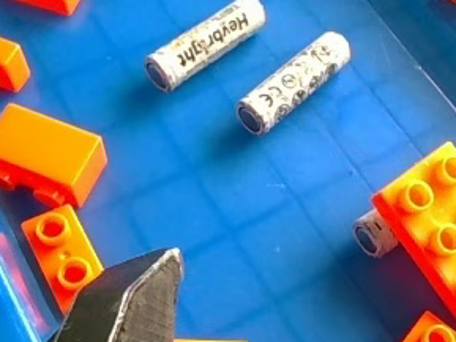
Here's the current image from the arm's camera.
(1) From this photo, how wide is the battery at pixel (237, 22)? [cm] Just the number.
Solution: 1.3
(2) As seen in the photo, which lies farther from the camera: the battery at pixel (237, 22) or the large orange block at pixel (437, 208)?
Solution: battery
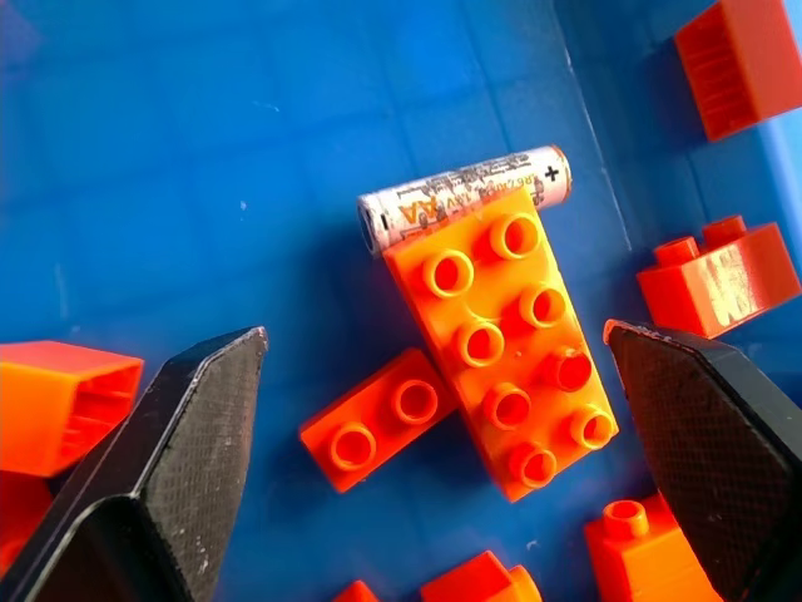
(3) From this photo, how wide is the large orange block at pixel (480, 281)? [cm] Just the number.
Solution: 3.1
